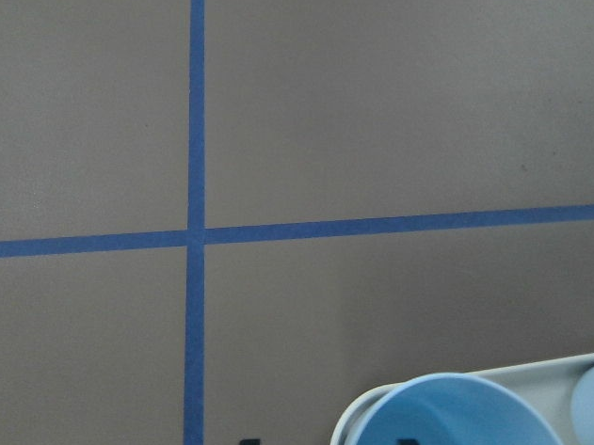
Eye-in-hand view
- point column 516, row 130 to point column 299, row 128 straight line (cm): 14.2
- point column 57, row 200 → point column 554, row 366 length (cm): 29.3
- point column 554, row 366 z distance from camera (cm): 22.8
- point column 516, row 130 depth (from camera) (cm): 28.6
